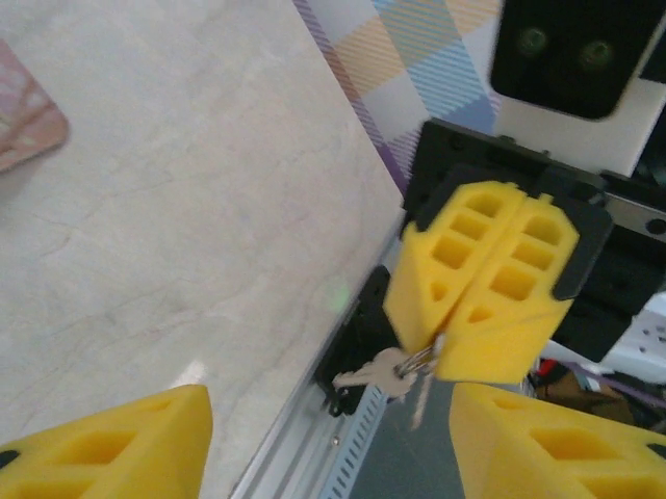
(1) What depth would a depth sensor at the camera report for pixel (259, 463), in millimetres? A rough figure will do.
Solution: 363
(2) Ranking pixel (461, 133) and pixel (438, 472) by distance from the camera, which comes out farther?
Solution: pixel (438, 472)
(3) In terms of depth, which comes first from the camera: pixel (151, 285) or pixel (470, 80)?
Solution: pixel (151, 285)
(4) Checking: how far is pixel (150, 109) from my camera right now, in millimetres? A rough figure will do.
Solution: 362
